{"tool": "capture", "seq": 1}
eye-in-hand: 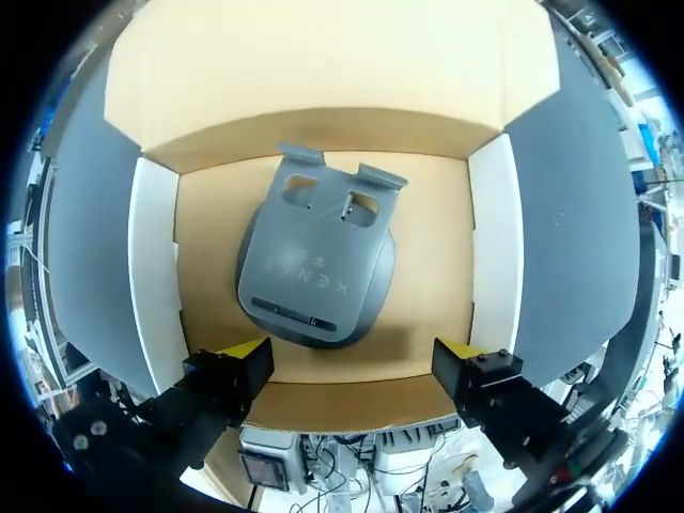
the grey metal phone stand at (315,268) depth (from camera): 11.6 centimeters
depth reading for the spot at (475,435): 100.6 centimeters
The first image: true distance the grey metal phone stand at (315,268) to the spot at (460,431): 152.4 centimeters
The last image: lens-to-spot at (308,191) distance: 11.9 centimeters
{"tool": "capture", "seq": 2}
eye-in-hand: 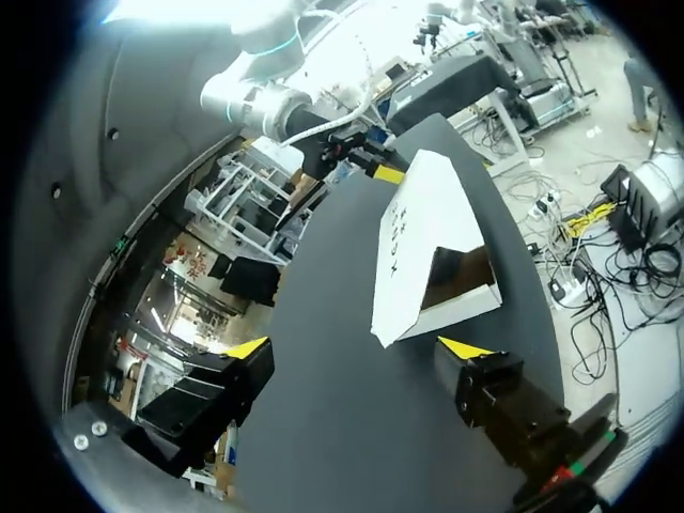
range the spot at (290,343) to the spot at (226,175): 332.0 centimeters
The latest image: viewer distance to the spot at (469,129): 171.1 centimeters
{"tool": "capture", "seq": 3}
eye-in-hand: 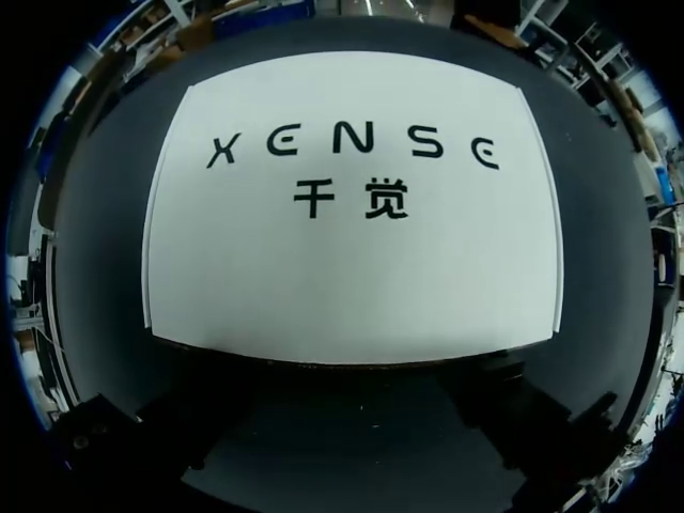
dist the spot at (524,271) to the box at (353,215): 7.9 centimeters
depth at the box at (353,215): 8.3 centimeters
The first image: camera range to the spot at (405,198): 13.1 centimeters
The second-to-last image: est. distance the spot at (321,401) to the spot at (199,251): 328.5 centimeters
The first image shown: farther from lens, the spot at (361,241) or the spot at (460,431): The spot at (460,431)
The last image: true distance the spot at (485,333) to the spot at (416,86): 12.4 centimeters
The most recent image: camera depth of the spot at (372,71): 8.9 centimeters
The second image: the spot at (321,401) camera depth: 31.2 centimeters
